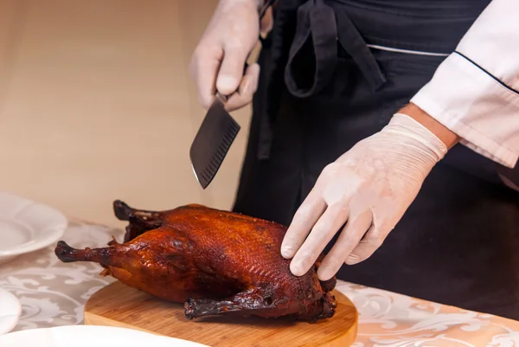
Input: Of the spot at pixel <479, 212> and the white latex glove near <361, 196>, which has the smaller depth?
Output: white latex glove near <361, 196>
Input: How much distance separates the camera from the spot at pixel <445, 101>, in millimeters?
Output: 1059
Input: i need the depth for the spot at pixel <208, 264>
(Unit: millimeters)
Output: 1026
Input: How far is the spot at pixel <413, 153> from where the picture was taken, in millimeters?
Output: 1064
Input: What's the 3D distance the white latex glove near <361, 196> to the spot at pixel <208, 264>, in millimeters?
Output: 169
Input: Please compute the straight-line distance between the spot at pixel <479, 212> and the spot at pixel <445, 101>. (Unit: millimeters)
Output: 232
